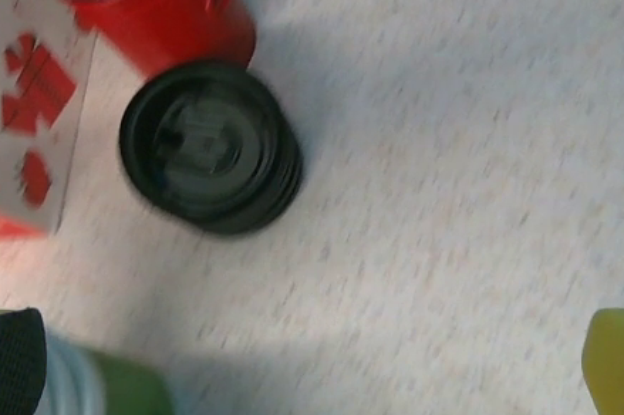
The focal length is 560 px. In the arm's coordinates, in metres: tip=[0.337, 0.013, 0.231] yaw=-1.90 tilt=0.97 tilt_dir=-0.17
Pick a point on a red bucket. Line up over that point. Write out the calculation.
Red bucket: at (185, 14)
Going straight down, the gripper lands at: (408, 397)
Error right in the picture: about -0.103 m
Error up in the picture: about 0.202 m
Picture right, in the arm's axes = (cos(yaw), sin(yaw)) = (cos(-1.90), sin(-1.90)) = (-0.323, -0.946)
Picture up, in the arm's axes = (-sin(yaw), cos(yaw)) = (0.946, -0.323)
Move = error right * picture right + error up * picture up = -0.103 * (-0.323, -0.946) + 0.202 * (0.946, -0.323) = (0.224, 0.032) m
New position = tip + move = (0.337, 0.013) + (0.224, 0.032) = (0.561, 0.045) m
Length of the move = sqrt(0.224^2 + 0.032^2) = 0.226 m
Lined up already (within 0.02 m)? 0.226 >= 0.02, so no
